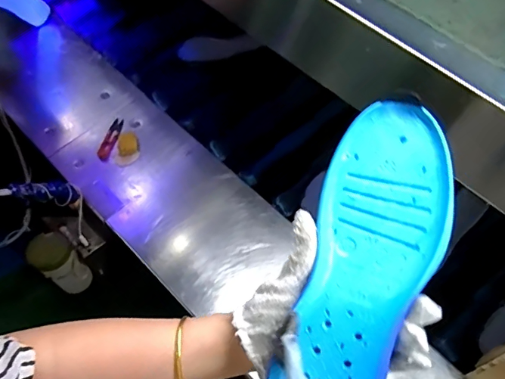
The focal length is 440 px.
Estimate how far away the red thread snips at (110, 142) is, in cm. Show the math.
Endpoints: (121, 119), (100, 160)
Real span: about 9.2 cm
Span in pixels = sqrt((121 - 100)^2 + (160 - 119)^2) = 46 px
Distance = focal length * real span / span in pixels = 440 * 9.2 / 46 = 88.0 cm
